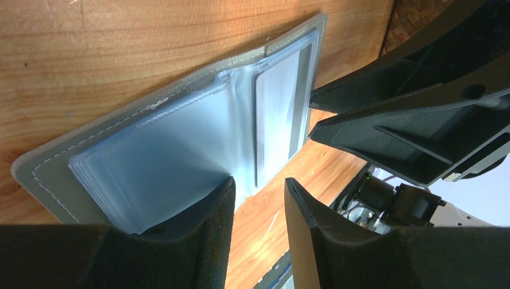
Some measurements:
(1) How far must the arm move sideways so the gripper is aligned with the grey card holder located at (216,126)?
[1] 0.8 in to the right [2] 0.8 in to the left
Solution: [2]
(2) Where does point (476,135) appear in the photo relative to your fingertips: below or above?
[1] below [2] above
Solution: [2]
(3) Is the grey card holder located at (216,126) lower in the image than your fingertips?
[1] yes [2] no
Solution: [2]
